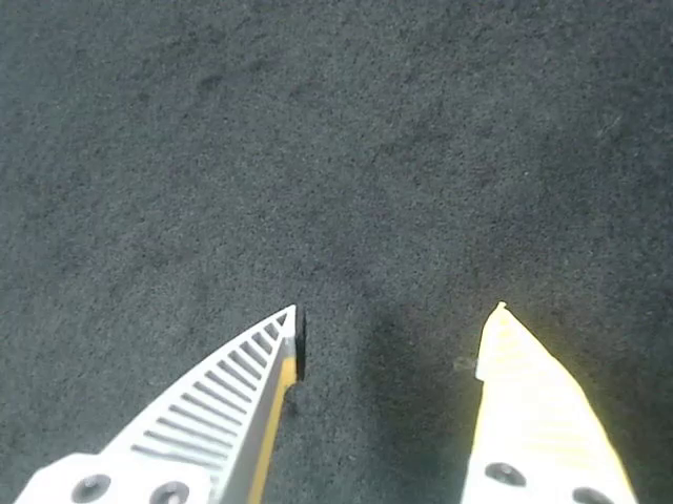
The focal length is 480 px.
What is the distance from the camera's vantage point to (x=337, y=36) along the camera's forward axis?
166 mm

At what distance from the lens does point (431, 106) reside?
0.156 m

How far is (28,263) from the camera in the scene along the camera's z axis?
0.565 feet

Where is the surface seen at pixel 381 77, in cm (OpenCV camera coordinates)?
(1.9, -5.7, 16.1)

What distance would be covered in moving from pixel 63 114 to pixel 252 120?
0.074 m

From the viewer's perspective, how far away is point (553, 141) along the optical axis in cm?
14.8

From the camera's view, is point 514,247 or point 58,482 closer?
point 58,482

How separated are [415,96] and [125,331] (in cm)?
12.5

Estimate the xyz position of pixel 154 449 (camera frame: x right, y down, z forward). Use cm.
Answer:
(-2.8, 3.4, 8.0)

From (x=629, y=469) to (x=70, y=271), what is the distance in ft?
0.607

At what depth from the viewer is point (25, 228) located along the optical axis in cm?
17.5

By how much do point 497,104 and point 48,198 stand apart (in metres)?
0.159

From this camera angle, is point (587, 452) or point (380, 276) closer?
point (587, 452)

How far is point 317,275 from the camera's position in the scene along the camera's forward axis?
0.507 ft

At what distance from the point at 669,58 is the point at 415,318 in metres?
0.112

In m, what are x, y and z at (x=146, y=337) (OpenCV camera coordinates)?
(-0.060, 0.031, 0.161)

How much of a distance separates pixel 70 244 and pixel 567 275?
164 millimetres

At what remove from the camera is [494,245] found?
147 mm

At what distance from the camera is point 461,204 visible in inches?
5.91

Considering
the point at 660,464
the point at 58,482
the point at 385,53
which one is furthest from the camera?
the point at 385,53

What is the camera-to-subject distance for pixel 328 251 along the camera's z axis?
155 mm

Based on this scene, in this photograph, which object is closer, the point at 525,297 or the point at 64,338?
the point at 525,297

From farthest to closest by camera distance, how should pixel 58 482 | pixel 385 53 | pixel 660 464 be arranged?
pixel 385 53
pixel 660 464
pixel 58 482
